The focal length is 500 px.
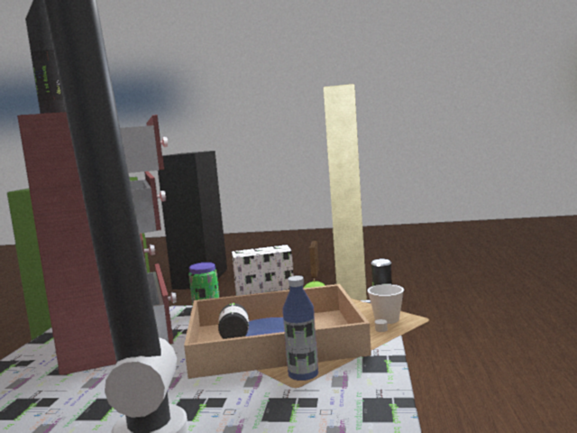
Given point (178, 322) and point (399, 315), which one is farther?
point (178, 322)

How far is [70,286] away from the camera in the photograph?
3.622 ft

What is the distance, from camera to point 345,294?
1287 mm

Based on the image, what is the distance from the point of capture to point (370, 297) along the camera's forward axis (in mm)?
1271

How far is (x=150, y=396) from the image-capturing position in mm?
779

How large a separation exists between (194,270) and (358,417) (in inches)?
27.41

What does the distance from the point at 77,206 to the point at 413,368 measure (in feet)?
5.69

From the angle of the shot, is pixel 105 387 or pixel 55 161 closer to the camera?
pixel 105 387

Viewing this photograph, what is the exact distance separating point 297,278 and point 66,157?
560mm

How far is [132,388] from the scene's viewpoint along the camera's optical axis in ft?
2.55

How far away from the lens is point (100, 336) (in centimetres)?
113.7

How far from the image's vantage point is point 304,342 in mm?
995

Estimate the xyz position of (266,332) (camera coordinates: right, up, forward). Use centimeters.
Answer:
(-5.6, -29.3, 125.5)

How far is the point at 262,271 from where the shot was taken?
53.50 inches

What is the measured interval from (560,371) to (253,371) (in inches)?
66.41

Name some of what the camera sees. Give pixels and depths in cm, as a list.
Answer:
- cup (386, 303): 124.6 cm
- bottle (299, 333): 99.1 cm
- jar (203, 281): 140.6 cm

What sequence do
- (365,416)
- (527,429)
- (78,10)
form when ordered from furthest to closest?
(527,429), (365,416), (78,10)

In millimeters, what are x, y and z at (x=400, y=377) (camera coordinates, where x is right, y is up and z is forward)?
(223, -320, 990)
